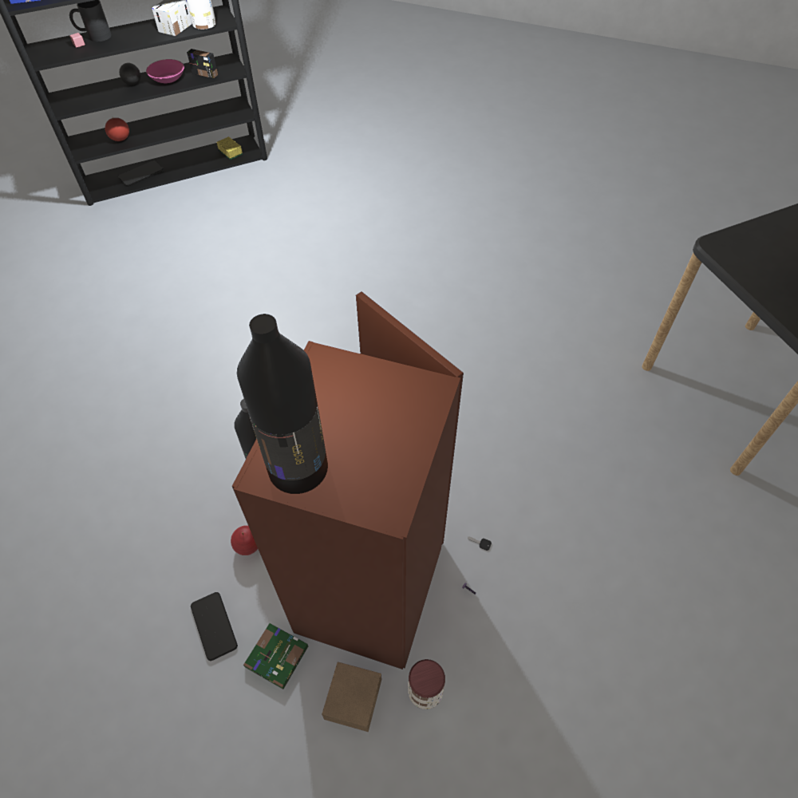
1. Is the box located at (352, 697) less than 0.8 metres from the camera?
no
2. Could you estimate how much farther the can located at (426, 684) is from the camera than the bottle located at (282, 408)? (in metres)
around 0.54 metres
3. Compute the norm of the vector from the can located at (426, 684) to the phone located at (214, 626). (in metres)
around 0.50 metres
4. Please determine whether the spot at (302, 352) is closer to the camera than the spot at (716, 675).
yes
5. what's the real distance the box located at (352, 697) to the bottle located at (282, 408)
(in metres)
around 0.84 metres
6. which of the spot at (304, 619) and the spot at (63, 456) does the camera see from farther away
the spot at (63, 456)
7. If you stretched a string from the spot at (391, 353) straight to the spot at (203, 440), how long would it be? (in metres)
around 0.80 metres
8. Please tell me the depth of the spot at (474, 594) as seen from the camera. (in metres)
around 1.56 metres
